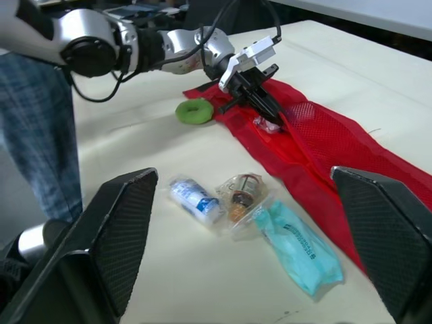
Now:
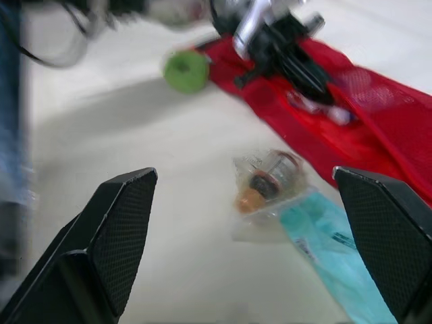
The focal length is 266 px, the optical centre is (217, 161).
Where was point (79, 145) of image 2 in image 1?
[117, 162]
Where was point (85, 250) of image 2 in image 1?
on the gripper
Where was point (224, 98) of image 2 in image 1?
[220, 129]
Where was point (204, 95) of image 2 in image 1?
[206, 127]
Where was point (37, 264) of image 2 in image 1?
on the gripper
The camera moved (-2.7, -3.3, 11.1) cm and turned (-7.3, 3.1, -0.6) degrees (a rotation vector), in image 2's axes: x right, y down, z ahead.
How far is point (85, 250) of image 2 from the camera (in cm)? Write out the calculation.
Same point in image 1: it moves with the camera, so can't triangulate
Depth by eye ~ 5.6 cm
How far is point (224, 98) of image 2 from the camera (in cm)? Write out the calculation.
Same point in image 1: (220, 129)
Lens distortion: small
With the camera's turn undone = (220, 129) rotated by (7.3, -3.1, 0.6) degrees = (206, 94)
Shift in x = 206 - 224 = -18 px
Pixels from centre = 206 - 217 = -11 px
Depth = (focal length * move right - pixels from centre * move ahead) / shift = (266 * (-2.7) - (-11) * 11.1) / (-18) = (-718.2 - (-122.1)) / (-18) = -596.1 / (-18) = 33.1 cm
